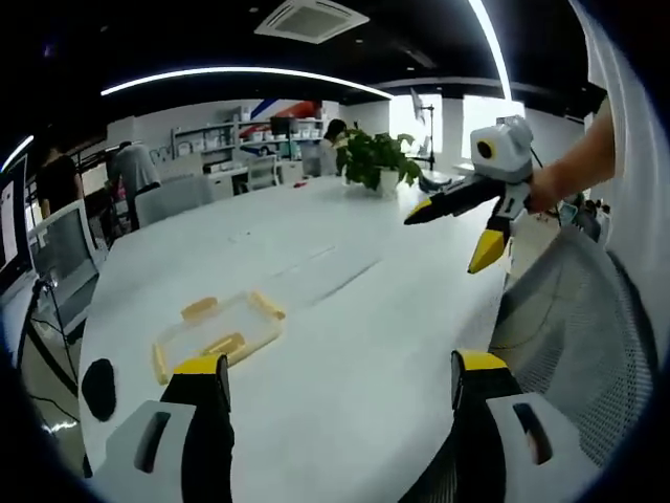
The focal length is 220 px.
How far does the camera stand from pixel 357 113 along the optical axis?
5.74m

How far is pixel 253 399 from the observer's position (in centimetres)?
18.2

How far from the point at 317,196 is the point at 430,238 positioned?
563mm

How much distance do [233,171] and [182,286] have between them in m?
2.88

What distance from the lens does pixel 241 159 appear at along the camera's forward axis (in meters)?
4.33

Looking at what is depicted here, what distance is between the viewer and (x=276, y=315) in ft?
0.95

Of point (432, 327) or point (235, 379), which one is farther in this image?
point (432, 327)

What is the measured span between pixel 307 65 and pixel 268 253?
4793 millimetres

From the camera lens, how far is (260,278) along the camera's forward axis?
388 mm

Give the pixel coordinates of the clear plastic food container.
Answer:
(217,333)

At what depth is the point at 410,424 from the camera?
155 millimetres

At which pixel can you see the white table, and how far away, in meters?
(345, 314), 0.303 meters

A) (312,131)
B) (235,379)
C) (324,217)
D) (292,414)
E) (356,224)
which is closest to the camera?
(292,414)

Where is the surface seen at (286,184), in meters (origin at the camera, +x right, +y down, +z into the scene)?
(-0.324, -0.411, 1.269)

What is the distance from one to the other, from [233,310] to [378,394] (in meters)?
0.24

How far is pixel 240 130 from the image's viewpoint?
414.6 centimetres

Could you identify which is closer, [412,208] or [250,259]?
[250,259]

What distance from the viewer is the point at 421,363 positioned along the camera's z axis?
0.725 feet

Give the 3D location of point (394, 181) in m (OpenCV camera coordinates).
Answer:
(0.212, -0.279, 0.822)
